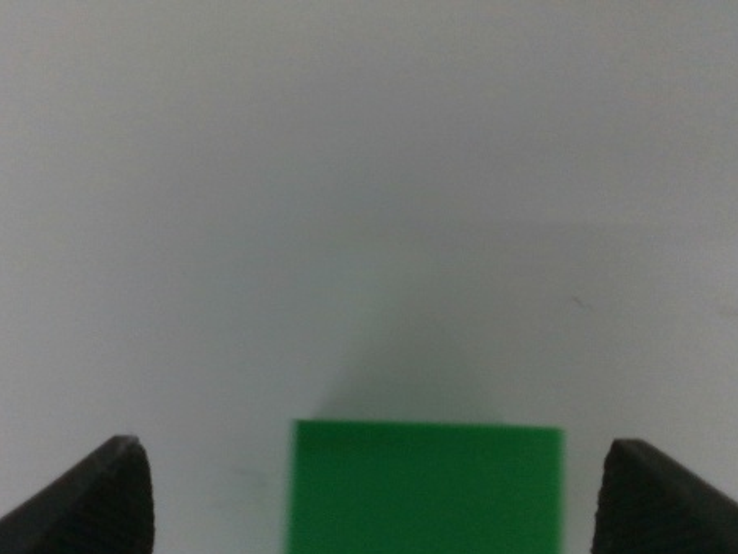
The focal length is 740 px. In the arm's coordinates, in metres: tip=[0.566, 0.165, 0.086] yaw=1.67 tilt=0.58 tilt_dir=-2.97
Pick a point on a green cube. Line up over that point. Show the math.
Green cube: at (426, 502)
Where the gripper would land: (376, 483)
Gap right in the picture ≈ 0.010 m
Gap up in the picture ≈ -0.003 m
Picture right, in the arm's axes = (cos(yaw), sin(yaw)) = (cos(1.67), sin(1.67)) = (-0.099, 0.995)
Picture up, in the arm's axes = (-sin(yaw), cos(yaw)) = (-0.995, -0.099)
Move = gap right * picture right + gap up * picture up = 0.010 * (-0.099, 0.995) + (-0.003) * (-0.995, -0.099) = (0.002, 0.010) m
New position = tip + move = (0.566, 0.165) + (0.002, 0.010) = (0.568, 0.175) m
Length of the move = sqrt(0.002^2 + 0.010^2) = 0.010 m
Lined up already (within 0.02 m)? 0.010 < 0.02, so yes
